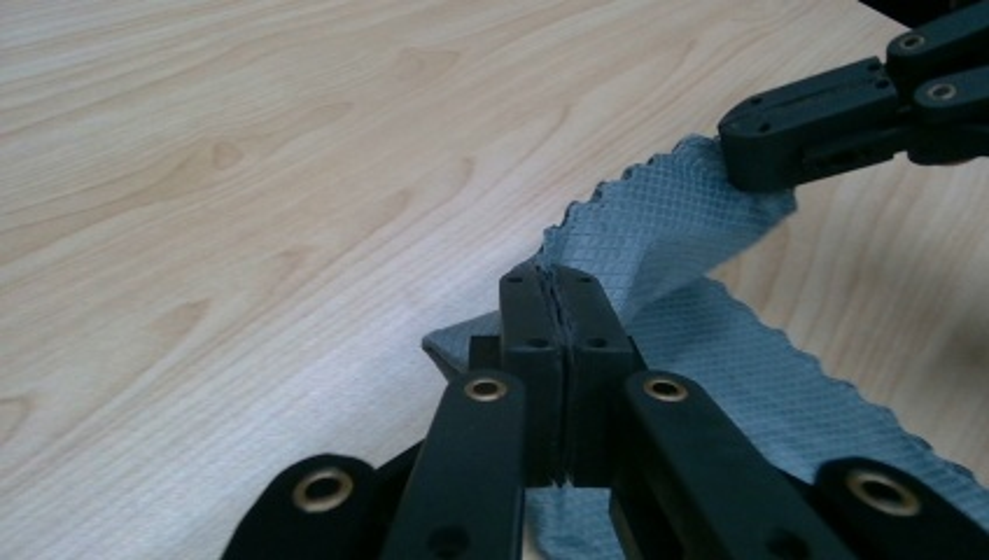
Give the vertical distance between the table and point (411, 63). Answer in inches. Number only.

0.0

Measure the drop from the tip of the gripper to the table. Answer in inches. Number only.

2.3

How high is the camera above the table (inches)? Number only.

6.1

